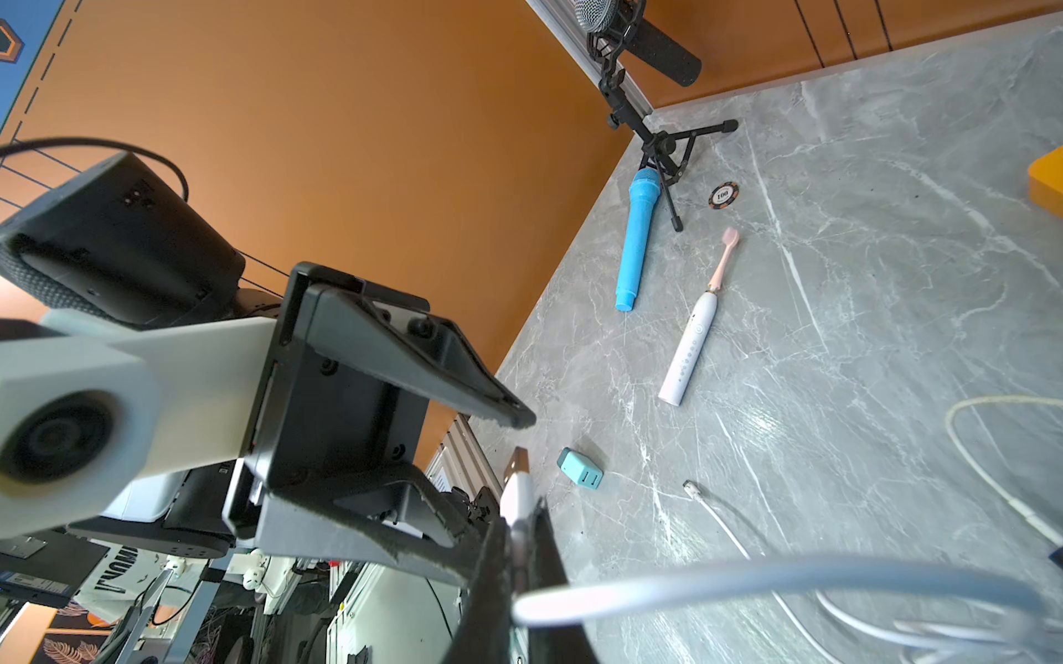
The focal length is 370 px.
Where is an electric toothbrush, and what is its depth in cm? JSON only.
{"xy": [695, 333], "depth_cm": 44.2}
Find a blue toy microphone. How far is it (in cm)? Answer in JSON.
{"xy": [644, 190], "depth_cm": 59.5}
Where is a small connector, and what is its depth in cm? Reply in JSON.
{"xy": [577, 466], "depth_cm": 47.0}
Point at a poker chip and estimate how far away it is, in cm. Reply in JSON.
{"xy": [725, 192], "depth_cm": 51.9}
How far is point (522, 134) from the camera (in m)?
0.725
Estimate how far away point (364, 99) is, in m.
0.604
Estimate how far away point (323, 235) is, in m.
0.636
